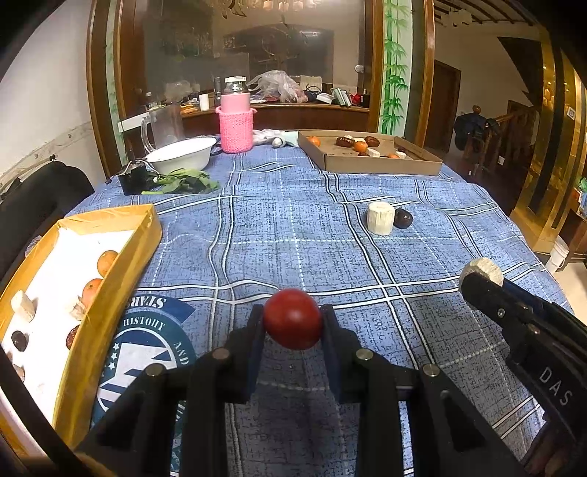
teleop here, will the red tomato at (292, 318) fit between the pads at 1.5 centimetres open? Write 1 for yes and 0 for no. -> 0
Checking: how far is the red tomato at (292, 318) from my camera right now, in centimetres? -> 10.1
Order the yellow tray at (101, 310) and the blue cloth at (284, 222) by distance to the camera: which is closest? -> yellow tray
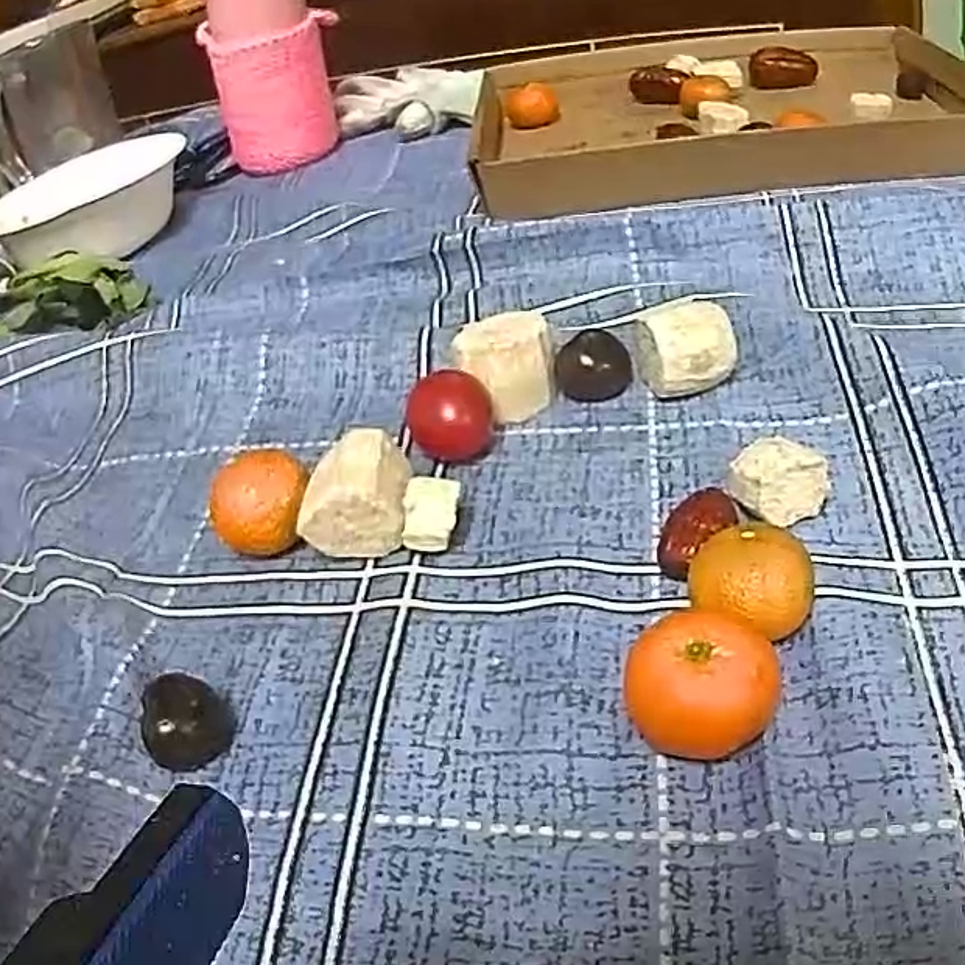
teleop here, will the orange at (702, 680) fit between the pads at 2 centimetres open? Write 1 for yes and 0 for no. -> 0
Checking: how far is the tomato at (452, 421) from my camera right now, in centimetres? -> 30.8
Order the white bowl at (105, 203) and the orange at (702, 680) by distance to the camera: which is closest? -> orange
